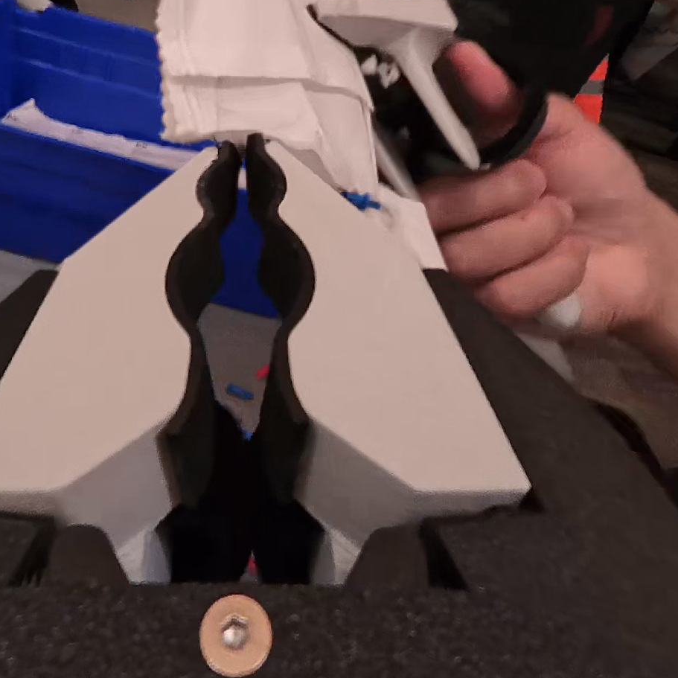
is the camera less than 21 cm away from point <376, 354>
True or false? true
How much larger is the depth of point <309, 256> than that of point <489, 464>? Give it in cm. about 2.3 cm
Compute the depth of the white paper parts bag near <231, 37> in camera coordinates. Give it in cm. about 11.8 cm
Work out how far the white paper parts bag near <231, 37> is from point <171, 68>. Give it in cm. about 1.8 cm
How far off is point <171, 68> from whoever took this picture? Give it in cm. about 10.8 cm
